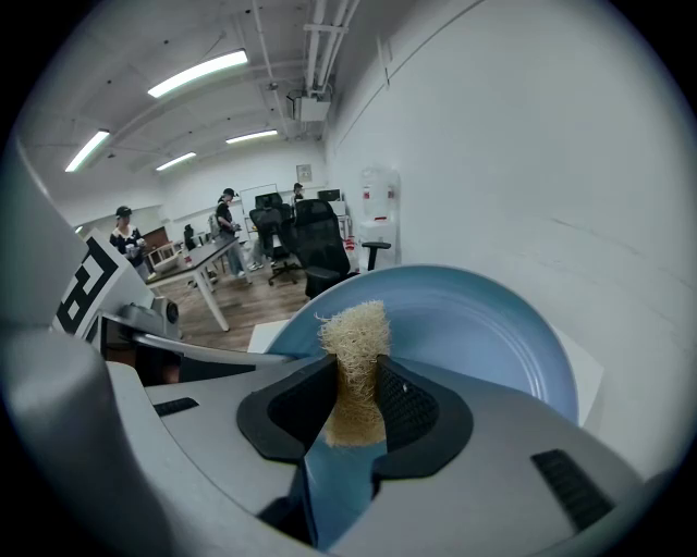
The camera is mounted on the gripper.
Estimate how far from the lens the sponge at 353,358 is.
10.0 cm
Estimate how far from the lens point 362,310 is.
11.1 cm
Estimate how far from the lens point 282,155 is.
389.9 cm
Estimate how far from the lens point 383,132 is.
119.5 cm
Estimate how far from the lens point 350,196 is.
251.9 cm
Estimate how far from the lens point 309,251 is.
115.6 cm
